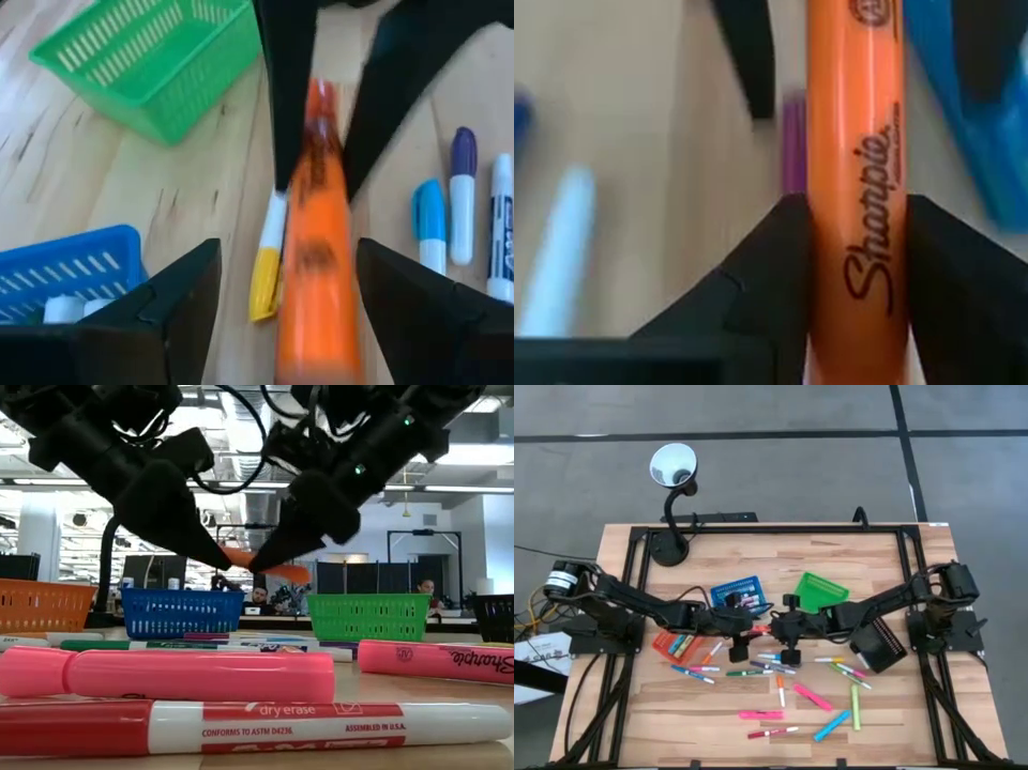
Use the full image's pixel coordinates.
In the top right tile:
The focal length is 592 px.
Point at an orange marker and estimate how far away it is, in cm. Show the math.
Pixel: (856, 111)
Endpoints: (808, 154), (903, 154)
Size in the image = 903 − 808 = 95 px
Real size ≈ 1.5 cm
Depth = focal length × real size / size in the image = 592 × 1.5 / 95 = 9.3 cm
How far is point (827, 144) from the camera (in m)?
0.097
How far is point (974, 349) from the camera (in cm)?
7.0
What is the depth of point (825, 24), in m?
0.102
